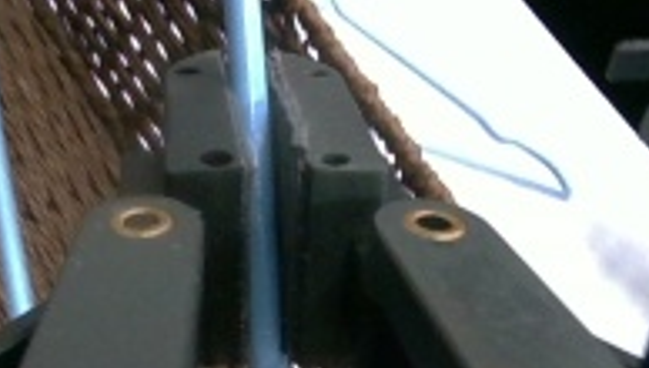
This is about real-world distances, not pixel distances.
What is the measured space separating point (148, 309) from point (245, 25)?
0.06 m

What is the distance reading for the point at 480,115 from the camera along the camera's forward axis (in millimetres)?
542

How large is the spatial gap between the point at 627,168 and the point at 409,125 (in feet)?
0.88

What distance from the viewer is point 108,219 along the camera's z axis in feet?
0.25

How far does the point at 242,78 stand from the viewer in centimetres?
10.7

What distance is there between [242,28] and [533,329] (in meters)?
0.06

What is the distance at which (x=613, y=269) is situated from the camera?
21.26 inches

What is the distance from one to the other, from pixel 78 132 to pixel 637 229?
0.46m

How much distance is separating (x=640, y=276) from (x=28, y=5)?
457 mm

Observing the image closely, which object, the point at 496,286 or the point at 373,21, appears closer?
the point at 496,286

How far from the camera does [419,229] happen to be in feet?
0.26

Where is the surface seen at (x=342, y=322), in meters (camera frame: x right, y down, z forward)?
(0.002, 0.018, 0.093)

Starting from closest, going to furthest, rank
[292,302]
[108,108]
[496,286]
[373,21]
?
[496,286] < [292,302] < [108,108] < [373,21]

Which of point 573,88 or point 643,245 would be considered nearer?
point 643,245

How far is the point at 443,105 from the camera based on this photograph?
515 millimetres

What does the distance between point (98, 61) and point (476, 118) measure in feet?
1.01

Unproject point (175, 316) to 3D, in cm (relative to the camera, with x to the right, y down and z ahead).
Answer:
(-1.3, 1.2, 6.3)

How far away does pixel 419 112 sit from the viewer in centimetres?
49.1

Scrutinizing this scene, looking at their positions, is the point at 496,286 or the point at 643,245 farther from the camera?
the point at 643,245

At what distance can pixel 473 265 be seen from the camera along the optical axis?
7.5cm

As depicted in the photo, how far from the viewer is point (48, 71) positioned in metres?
0.30

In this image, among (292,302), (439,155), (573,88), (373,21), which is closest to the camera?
(292,302)

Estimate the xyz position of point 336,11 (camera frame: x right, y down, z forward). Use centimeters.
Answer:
(0.6, -11.5, 49.2)
